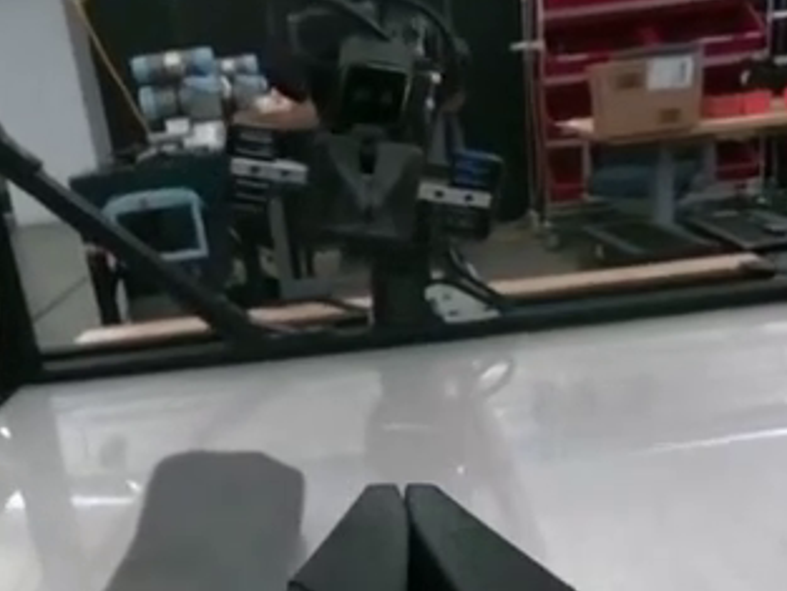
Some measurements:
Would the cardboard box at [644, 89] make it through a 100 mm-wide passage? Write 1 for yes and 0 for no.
0
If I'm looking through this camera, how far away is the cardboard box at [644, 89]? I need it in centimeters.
247.5 cm
